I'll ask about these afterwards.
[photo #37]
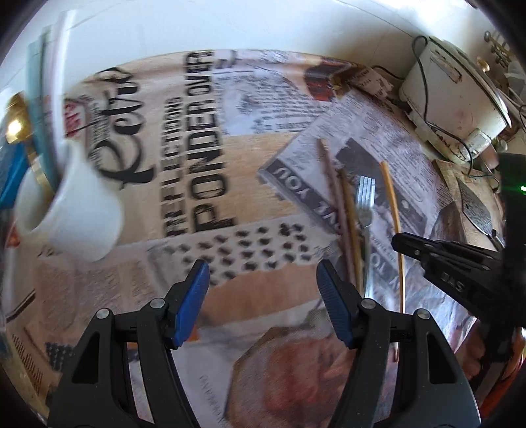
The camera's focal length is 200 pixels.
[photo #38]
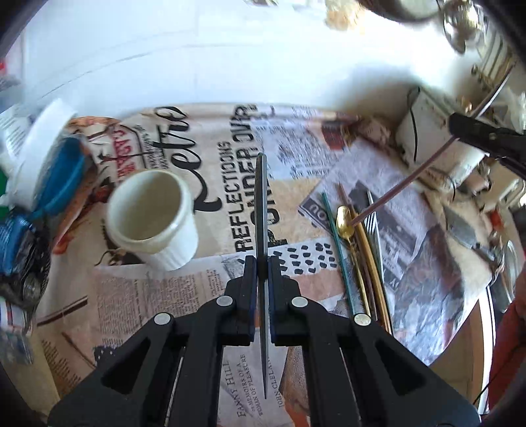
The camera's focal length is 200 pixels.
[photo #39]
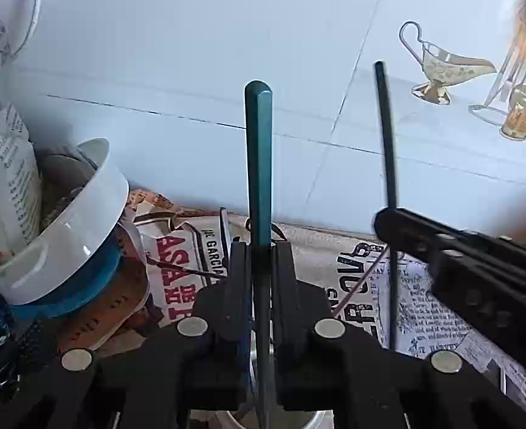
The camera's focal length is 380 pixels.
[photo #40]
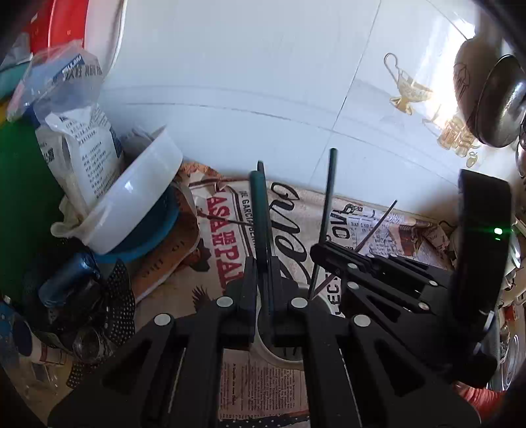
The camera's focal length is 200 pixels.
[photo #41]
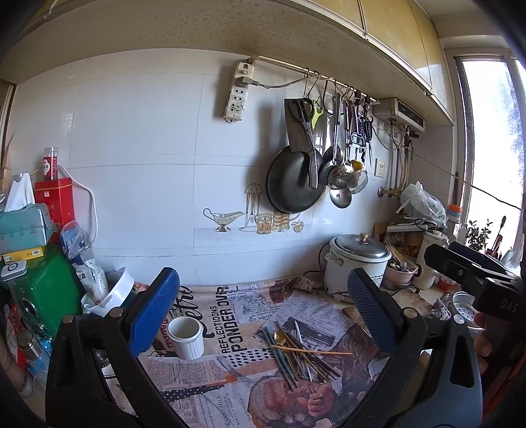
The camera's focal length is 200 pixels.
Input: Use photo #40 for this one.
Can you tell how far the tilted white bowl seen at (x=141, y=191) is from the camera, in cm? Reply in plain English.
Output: That's 16.7 cm.
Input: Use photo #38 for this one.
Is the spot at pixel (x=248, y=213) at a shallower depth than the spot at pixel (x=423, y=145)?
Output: yes
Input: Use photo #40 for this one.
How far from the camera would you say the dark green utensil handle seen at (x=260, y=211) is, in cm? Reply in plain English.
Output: 12.7 cm or so.
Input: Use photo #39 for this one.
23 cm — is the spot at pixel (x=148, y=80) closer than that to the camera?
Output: no
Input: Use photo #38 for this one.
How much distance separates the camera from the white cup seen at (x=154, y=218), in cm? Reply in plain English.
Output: It's about 20.3 cm away.
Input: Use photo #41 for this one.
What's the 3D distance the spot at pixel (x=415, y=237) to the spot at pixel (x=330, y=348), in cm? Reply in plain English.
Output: Just about 71.4 cm.
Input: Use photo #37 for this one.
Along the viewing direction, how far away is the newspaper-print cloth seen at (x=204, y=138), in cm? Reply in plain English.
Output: It's 22.2 cm away.
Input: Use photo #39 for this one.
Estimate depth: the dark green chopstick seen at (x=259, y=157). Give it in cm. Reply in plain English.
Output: 12.1 cm or so.
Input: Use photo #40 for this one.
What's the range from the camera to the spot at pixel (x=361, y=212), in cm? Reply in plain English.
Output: 35.9 cm, roughly.
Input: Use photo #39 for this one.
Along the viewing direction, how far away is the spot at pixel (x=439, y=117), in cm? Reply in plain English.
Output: Its depth is about 38.9 cm.
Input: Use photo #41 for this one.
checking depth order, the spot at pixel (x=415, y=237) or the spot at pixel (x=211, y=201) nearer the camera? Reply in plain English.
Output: The spot at pixel (x=211, y=201) is closer.
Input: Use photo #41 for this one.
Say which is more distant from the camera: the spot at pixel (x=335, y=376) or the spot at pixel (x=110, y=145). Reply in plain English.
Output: The spot at pixel (x=110, y=145), it's more distant.
